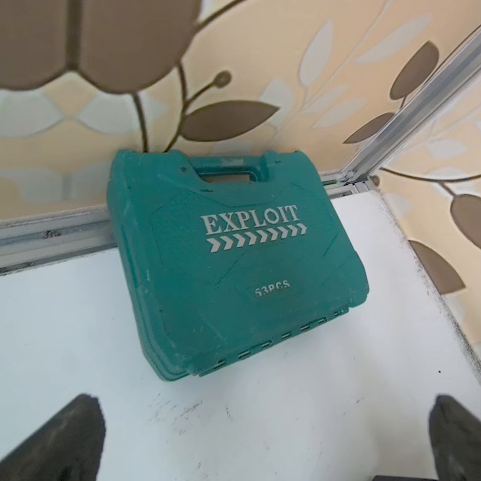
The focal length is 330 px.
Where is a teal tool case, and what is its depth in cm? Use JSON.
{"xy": [234, 264], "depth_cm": 29.7}
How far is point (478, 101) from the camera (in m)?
0.462
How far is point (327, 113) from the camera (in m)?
0.417
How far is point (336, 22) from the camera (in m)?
0.290
